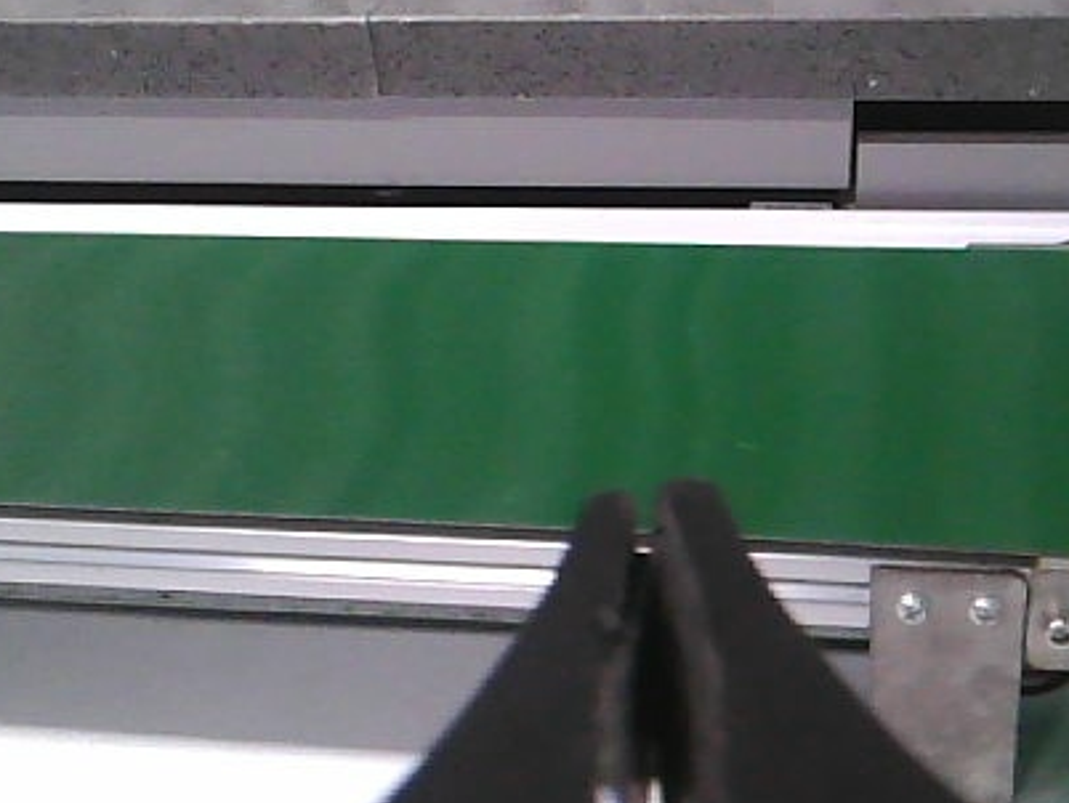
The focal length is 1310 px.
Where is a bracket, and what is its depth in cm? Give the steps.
Position in the image: (945, 623)
Edges: (872, 682), (1018, 688)
Apparent span = sqrt((1018 - 872)^2 + (688 - 682)^2) = 146 px
Real span: about 3.2 cm
Distance from the camera = focal length * real span / apparent span = 1310 * 3.2 / 146 = 28.7 cm
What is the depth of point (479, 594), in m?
0.309
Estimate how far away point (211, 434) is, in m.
0.344
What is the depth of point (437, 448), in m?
0.336
